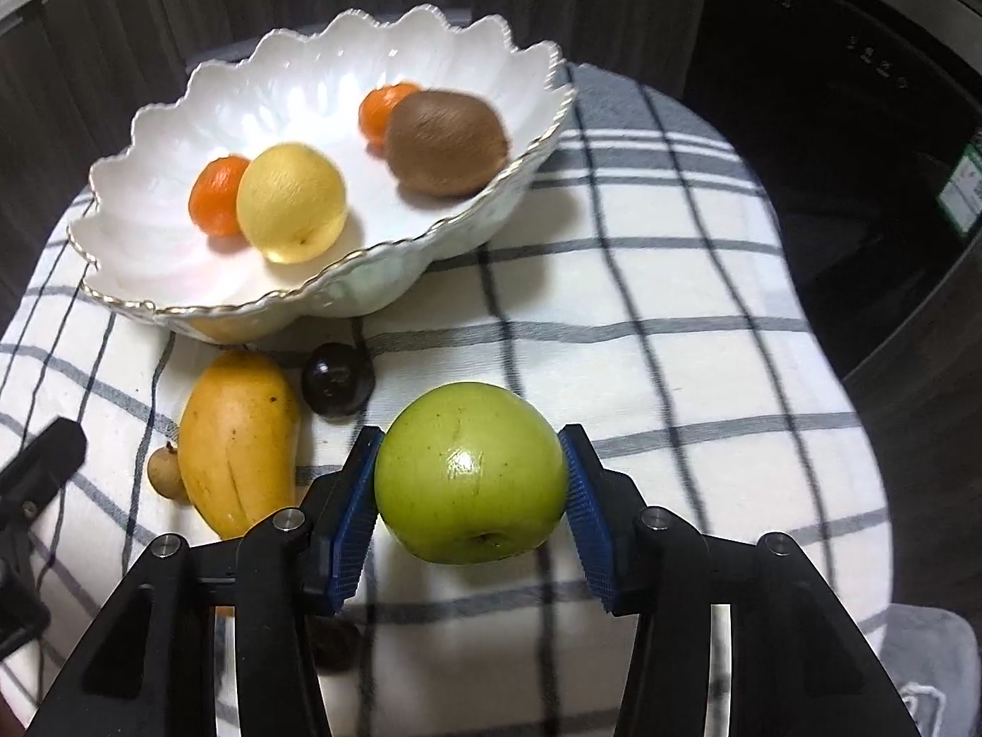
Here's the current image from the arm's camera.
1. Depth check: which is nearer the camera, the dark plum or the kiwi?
the dark plum
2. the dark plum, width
1.1 inches
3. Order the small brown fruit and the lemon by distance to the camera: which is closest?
the small brown fruit
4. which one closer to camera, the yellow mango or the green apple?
the green apple
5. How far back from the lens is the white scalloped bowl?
7.3 inches
